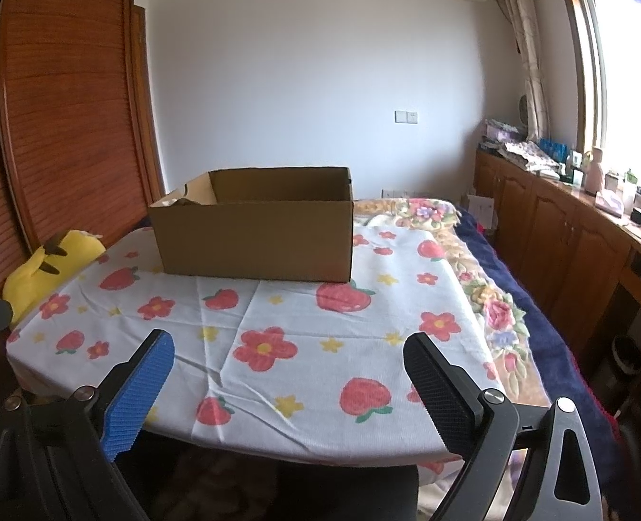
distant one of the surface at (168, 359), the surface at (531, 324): The surface at (531, 324)
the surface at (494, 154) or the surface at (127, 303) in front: The surface at (127, 303)
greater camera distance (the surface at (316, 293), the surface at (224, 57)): The surface at (224, 57)
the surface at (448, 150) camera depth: 198.9 centimetres
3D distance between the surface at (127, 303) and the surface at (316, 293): 28.9 centimetres
